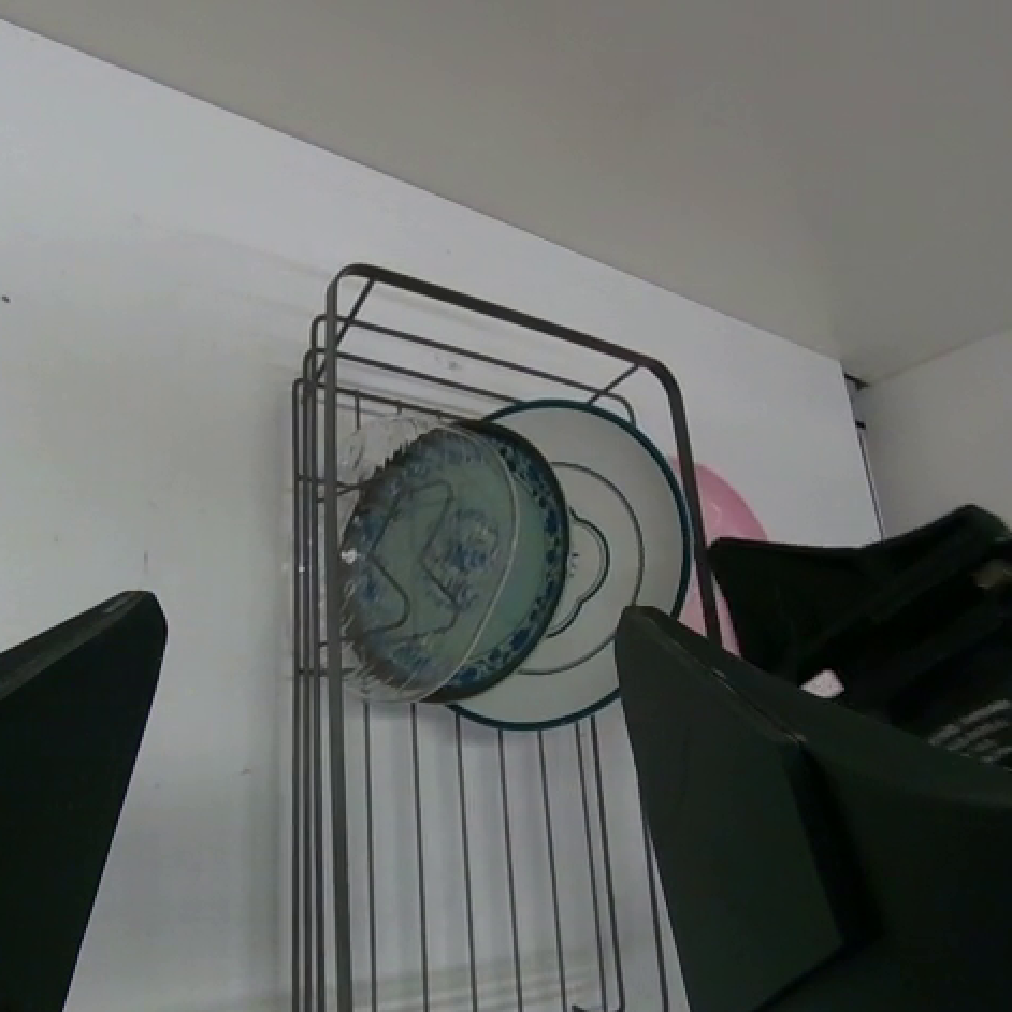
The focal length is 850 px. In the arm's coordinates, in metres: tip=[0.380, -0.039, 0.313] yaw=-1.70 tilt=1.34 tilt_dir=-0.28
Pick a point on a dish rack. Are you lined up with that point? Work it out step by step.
Dish rack: pixel (473, 879)
Where the gripper would land, going straight down: (50, 778)
Error right in the image ≈ 0.236 m
Error up in the image ≈ -0.039 m
Image right, in the arm's axes = (cos(yaw), sin(yaw)) = (cos(-1.70), sin(-1.70)) = (-0.129, -0.992)
Image up, in the arm's axes = (-sin(yaw), cos(yaw)) = (0.992, -0.129)
Move = error right × image right + error up × image up = 0.236 × (-0.129, -0.992) + (-0.039) × (0.992, -0.129) = (-0.069, -0.229) m
Goal = tip + move = (0.380, -0.039) + (-0.069, -0.229) = (0.311, -0.268) m
Distance to move = √((-0.069)² + (-0.229)²) = 0.239 m
Lined up (within 0.02 m)? 0.239 ≥ 0.02, so no
